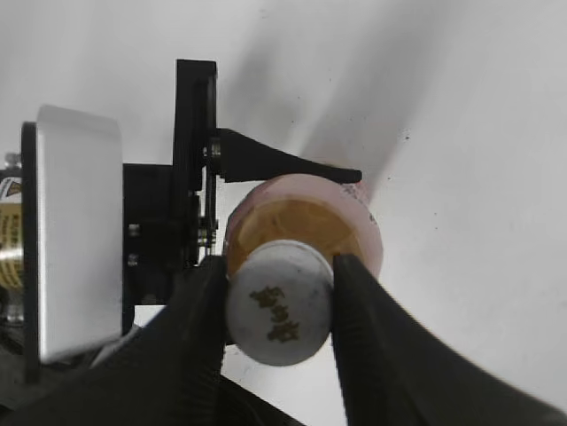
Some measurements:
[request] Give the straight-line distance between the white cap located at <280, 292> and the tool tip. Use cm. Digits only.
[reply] 2.3
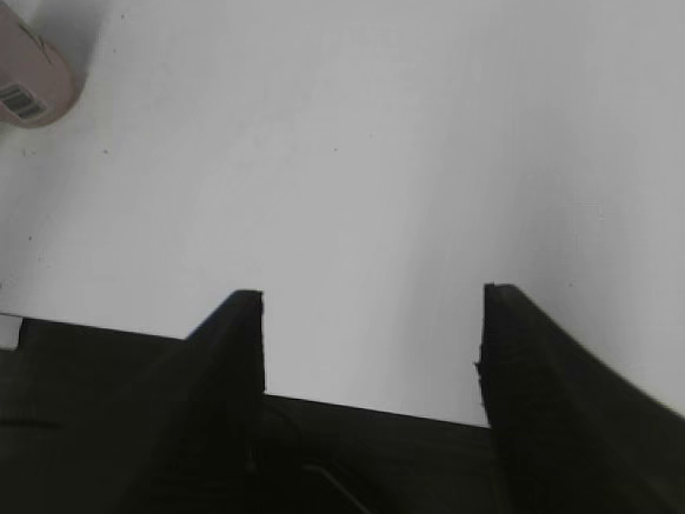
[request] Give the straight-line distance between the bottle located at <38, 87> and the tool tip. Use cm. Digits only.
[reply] 36.7
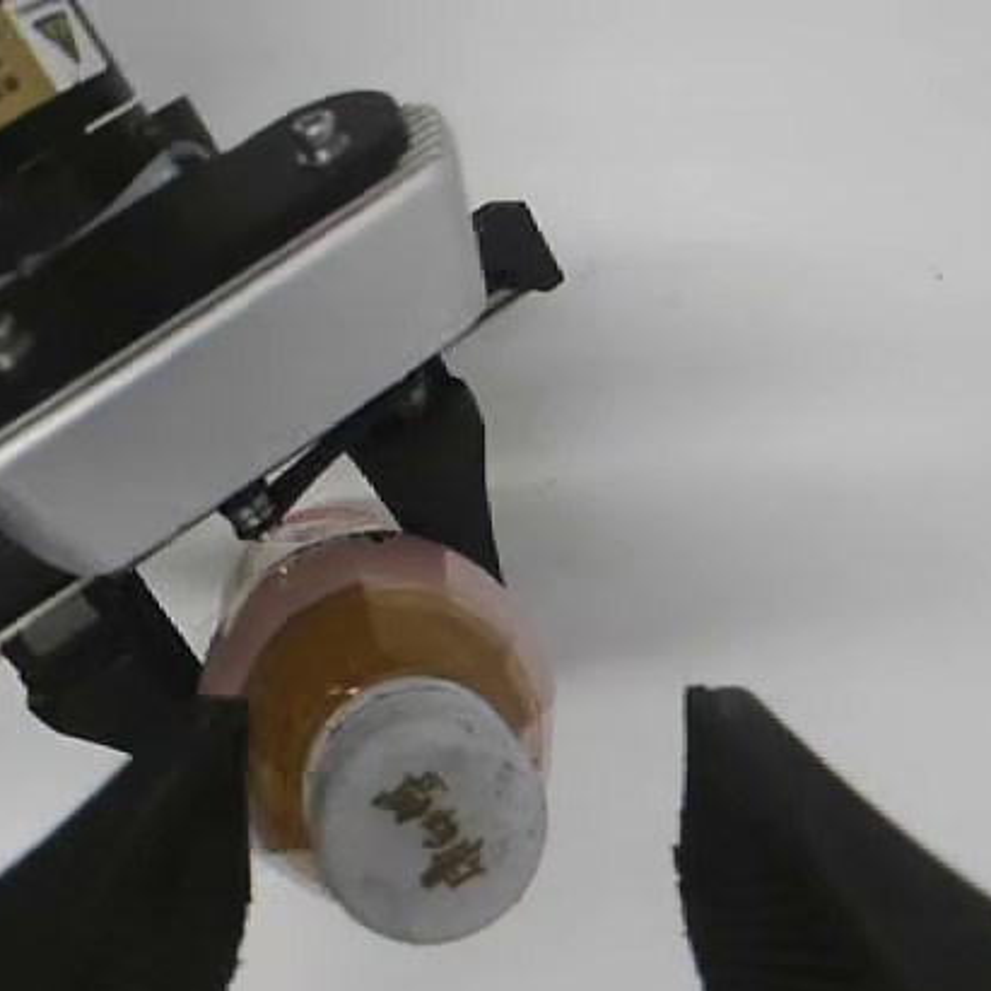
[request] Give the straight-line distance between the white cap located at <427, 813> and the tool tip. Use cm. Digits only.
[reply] 0.6
